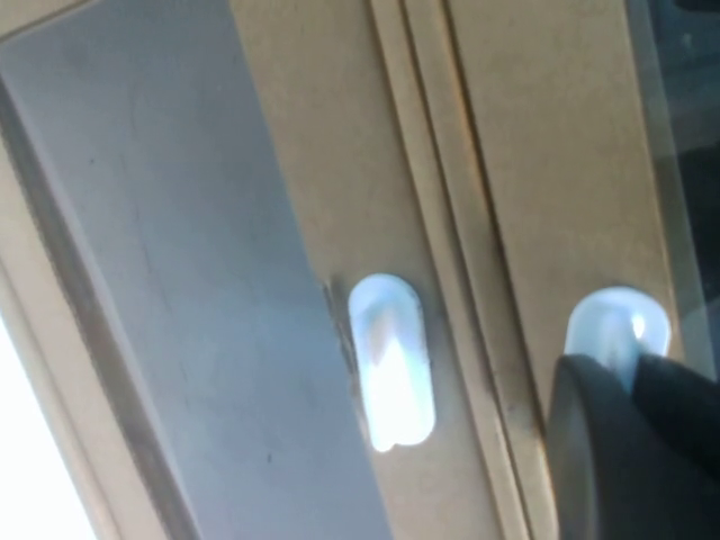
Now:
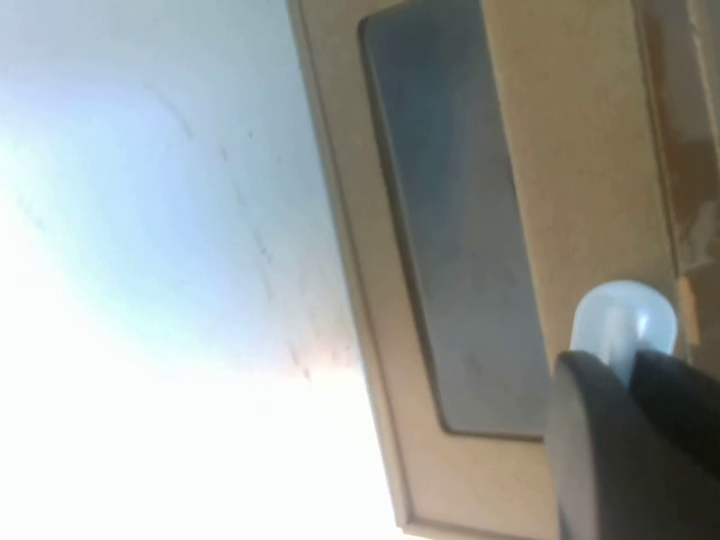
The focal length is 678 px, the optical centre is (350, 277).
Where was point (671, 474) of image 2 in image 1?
on the gripper
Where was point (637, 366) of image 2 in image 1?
on the gripper
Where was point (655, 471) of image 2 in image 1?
on the gripper
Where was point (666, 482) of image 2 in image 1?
on the gripper
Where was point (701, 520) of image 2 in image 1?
on the gripper
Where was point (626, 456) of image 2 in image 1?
on the gripper
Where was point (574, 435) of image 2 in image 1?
on the gripper
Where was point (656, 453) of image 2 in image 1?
on the gripper
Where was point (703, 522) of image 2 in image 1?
on the gripper
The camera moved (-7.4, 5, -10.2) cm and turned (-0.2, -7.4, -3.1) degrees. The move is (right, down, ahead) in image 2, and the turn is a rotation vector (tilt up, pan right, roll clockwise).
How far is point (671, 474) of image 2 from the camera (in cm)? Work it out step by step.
In image 1: it moves with the camera, so can't triangulate
Depth by eye ≈ 7.7 cm
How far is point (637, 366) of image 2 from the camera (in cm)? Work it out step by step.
In image 1: it moves with the camera, so can't triangulate
Depth by eye ≈ 11.1 cm
